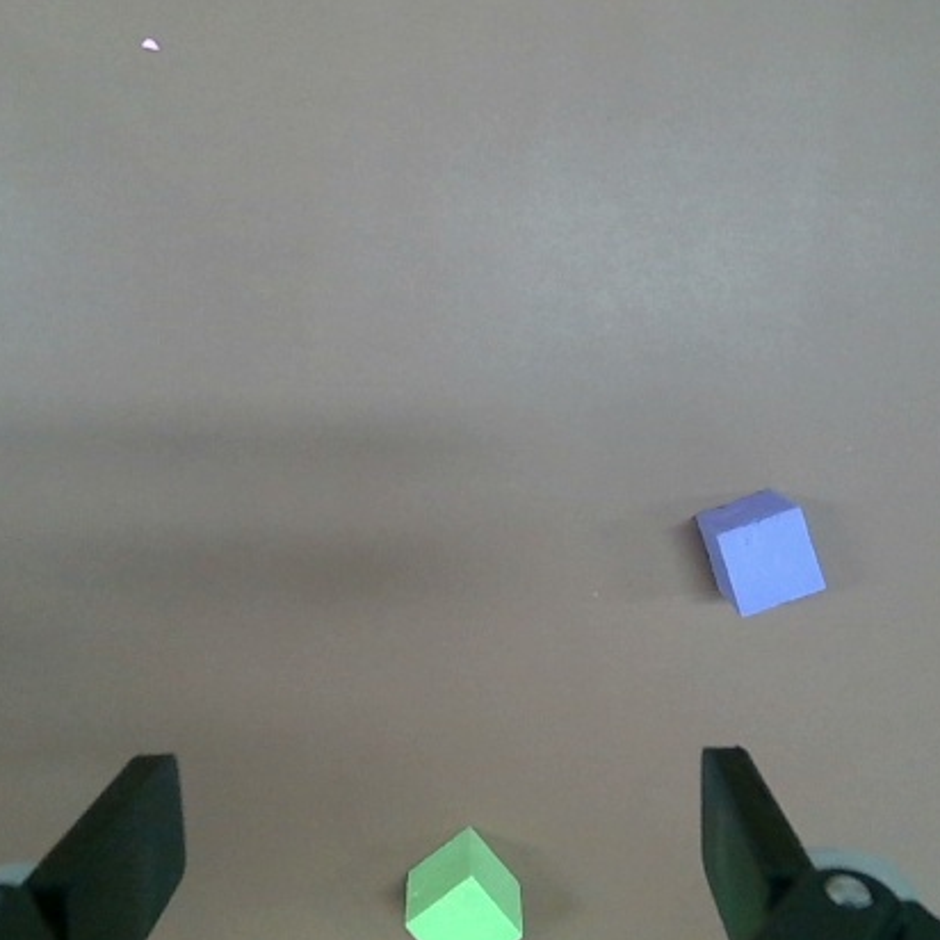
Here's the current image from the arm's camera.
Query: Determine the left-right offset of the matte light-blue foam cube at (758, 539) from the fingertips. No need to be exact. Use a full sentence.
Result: The side offset from the fingertips to the matte light-blue foam cube at (758, 539) works out to 18 cm right.
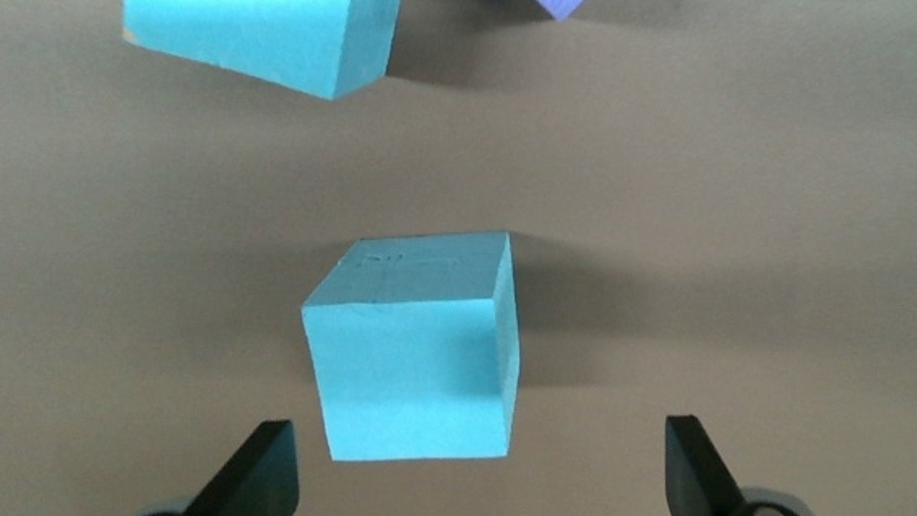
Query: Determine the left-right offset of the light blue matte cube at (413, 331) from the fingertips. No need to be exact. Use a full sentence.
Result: The side offset from the fingertips to the light blue matte cube at (413, 331) works out to 2 cm left.
